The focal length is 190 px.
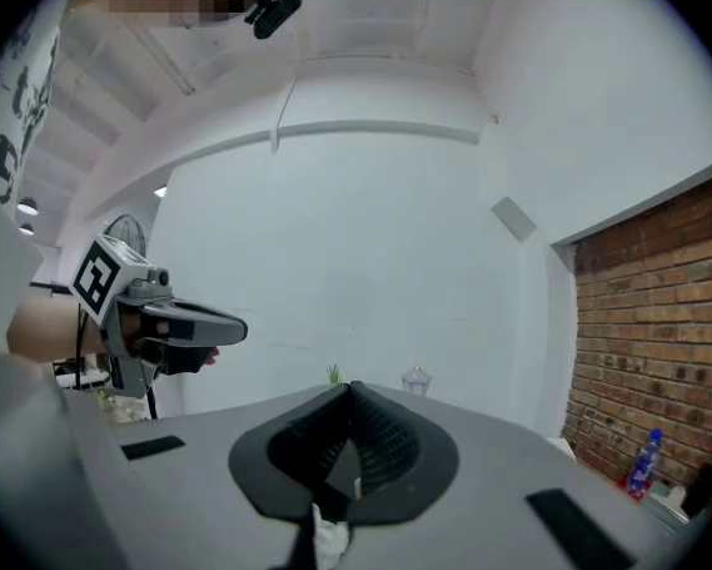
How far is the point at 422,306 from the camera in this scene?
3.012 ft

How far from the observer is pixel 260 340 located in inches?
37.65

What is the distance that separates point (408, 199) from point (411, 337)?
0.743 metres

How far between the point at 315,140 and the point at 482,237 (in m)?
1.219

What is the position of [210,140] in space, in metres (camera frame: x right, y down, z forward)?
(-1.227, -1.240, 1.126)

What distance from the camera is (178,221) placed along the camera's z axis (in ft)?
3.649

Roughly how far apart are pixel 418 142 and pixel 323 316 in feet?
4.079

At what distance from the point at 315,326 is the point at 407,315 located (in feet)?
1.528

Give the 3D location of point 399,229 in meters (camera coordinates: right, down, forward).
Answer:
(0.234, -0.293, 0.974)

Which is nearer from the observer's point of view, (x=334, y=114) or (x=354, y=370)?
(x=354, y=370)

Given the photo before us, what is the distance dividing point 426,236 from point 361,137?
80.2 cm

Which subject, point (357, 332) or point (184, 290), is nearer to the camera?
point (357, 332)

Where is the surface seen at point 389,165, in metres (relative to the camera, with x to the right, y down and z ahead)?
(0.208, -0.718, 1.027)

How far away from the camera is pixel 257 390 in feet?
3.032

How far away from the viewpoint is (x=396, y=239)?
0.969 metres

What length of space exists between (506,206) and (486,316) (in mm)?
613

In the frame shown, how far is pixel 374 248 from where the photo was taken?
0.971 m

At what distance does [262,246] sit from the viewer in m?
1.021

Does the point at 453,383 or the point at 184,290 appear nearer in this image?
the point at 453,383

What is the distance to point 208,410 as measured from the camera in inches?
36.45

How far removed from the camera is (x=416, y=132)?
1046mm
